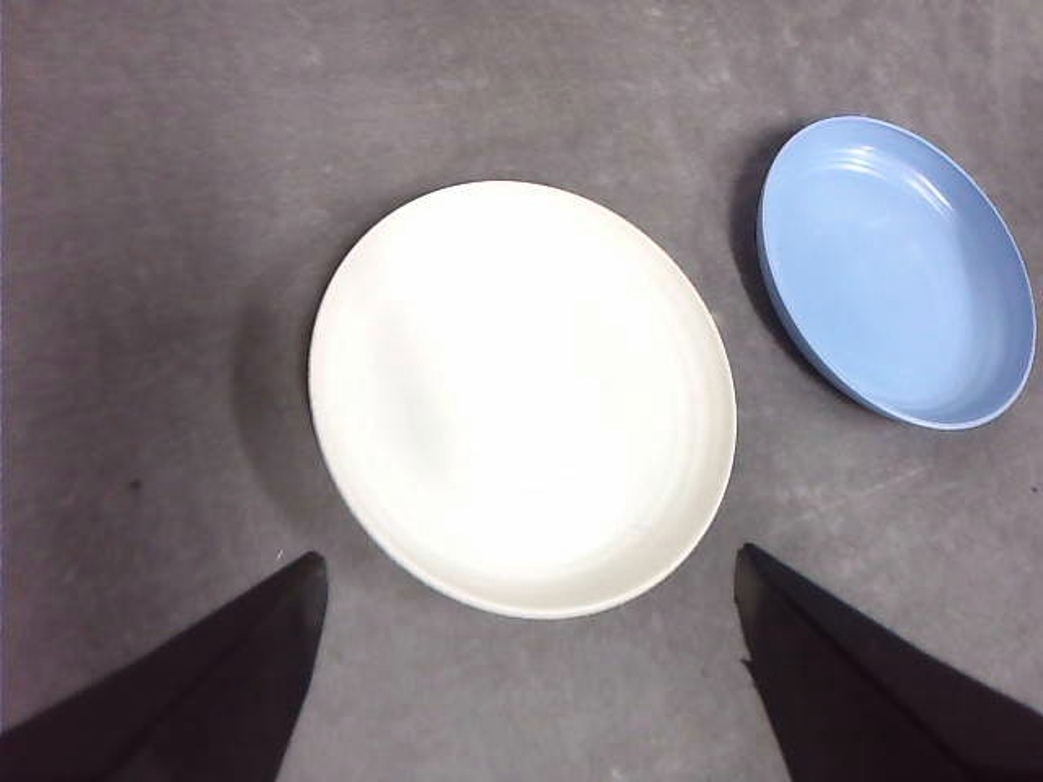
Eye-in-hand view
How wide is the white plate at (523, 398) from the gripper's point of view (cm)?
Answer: The white plate at (523, 398): about 20.1 cm.
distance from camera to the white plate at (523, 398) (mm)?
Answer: The white plate at (523, 398) sits about 350 mm away.
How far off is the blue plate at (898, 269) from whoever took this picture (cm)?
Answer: The camera is 46.8 cm from the blue plate at (898, 269).
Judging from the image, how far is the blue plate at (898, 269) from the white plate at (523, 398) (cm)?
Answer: Looks like 27.4 cm.
